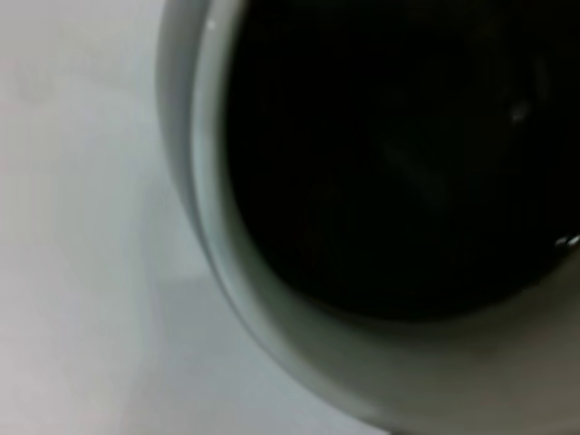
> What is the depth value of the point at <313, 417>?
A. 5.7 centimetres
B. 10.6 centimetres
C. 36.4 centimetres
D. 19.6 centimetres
D
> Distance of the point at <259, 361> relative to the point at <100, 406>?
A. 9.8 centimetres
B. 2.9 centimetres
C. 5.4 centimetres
C
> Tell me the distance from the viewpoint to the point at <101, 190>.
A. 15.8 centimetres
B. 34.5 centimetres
A
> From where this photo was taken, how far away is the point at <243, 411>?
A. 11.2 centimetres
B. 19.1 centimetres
B
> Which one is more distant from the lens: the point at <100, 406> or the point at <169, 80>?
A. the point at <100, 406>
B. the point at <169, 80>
A
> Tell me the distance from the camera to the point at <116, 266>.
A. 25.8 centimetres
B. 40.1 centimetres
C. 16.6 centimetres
C
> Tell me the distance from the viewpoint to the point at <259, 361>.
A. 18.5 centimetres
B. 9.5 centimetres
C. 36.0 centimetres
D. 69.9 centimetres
A
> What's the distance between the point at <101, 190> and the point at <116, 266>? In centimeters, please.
2.4 centimetres.
